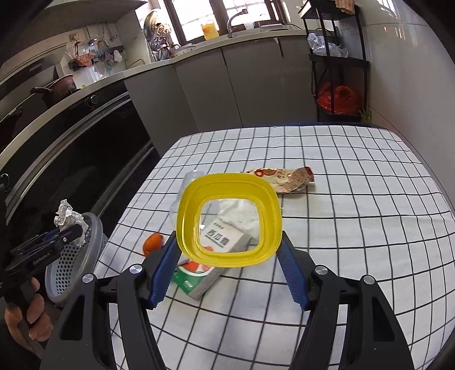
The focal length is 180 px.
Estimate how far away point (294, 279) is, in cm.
7.4
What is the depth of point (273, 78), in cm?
89.1
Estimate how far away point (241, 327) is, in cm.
14.8
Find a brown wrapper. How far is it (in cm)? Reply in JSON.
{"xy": [285, 181], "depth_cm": 27.2}
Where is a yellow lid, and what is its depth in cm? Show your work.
Pixel: (207, 188)
Opposite edges: (177, 220), (281, 220)
Span in the image = 281 - 177 = 104 px
True span ≈ 7.2 cm
Distance = focal length * true span / span in the image = 180 * 7.2 / 104 = 12.5 cm
